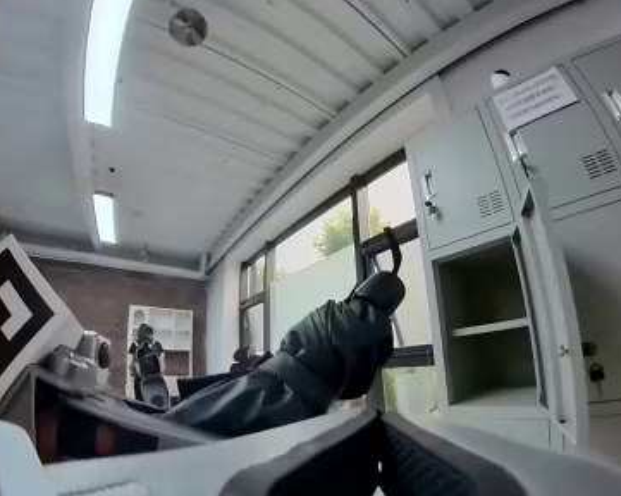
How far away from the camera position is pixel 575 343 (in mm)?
218

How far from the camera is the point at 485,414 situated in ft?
1.505

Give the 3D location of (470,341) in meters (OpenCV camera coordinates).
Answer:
(0.547, 0.321, 0.744)

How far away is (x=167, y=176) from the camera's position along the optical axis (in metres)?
2.820

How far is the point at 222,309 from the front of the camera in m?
4.062

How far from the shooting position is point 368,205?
2.210 meters

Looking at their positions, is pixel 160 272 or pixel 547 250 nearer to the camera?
pixel 547 250

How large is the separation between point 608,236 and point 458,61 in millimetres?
1595

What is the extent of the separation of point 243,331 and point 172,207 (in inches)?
81.65

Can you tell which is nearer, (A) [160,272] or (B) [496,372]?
(B) [496,372]

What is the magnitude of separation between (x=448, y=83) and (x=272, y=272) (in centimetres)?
293.4

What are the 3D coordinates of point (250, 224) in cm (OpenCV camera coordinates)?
(-79.0, -30.8, 349.1)

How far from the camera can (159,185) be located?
115.57 inches

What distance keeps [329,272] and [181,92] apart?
1986 millimetres

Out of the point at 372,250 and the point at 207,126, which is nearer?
the point at 372,250

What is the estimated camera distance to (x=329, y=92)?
193.1 centimetres

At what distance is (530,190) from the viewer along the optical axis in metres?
0.324
